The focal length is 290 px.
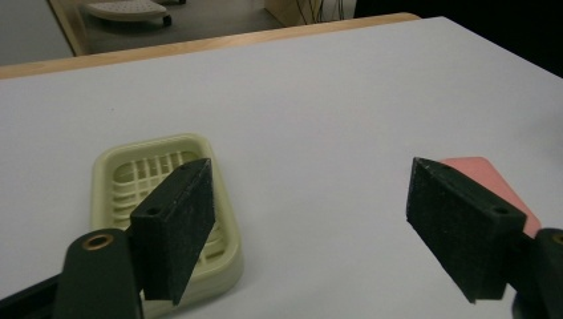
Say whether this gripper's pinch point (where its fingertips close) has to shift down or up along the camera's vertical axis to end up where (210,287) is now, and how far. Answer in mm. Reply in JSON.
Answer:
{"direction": "down", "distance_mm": 72}

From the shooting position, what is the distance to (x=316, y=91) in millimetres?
350

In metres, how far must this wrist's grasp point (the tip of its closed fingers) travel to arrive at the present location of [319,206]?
0.131

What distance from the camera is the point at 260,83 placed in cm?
35.1

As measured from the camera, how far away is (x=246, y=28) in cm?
177.6

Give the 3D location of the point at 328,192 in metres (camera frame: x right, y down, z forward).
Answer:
(0.042, 0.029, 0.248)

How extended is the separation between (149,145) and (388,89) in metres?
0.292

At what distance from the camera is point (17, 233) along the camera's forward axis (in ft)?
0.655

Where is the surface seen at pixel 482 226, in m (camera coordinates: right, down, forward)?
(0.048, 0.016, 0.068)

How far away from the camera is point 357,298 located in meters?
0.190

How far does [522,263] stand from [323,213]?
0.172 metres

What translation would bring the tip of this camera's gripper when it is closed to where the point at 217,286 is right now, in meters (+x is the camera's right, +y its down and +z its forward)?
(-0.050, 0.072, 0.065)

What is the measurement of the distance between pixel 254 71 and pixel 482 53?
1.277 ft

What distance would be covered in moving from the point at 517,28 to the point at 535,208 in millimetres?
661

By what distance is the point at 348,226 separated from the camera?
0.227 m

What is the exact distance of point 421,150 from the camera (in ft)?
0.965

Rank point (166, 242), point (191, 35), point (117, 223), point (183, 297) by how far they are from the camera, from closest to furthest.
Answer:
point (166, 242), point (183, 297), point (117, 223), point (191, 35)

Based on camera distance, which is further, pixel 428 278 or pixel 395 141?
pixel 395 141

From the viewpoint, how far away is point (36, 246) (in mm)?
194

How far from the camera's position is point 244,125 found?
0.970 ft

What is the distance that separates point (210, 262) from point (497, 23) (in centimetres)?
89.9

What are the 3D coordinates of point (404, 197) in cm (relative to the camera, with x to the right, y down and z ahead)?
(10.9, 3.4, 25.2)

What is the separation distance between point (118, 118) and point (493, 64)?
0.533m

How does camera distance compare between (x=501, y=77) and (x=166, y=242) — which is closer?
(x=166, y=242)

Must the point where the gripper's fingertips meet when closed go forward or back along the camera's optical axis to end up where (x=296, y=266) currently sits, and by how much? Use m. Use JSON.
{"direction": "forward", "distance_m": 0.090}

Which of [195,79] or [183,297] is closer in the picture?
[183,297]

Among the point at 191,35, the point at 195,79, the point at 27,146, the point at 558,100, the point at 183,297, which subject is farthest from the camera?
the point at 191,35
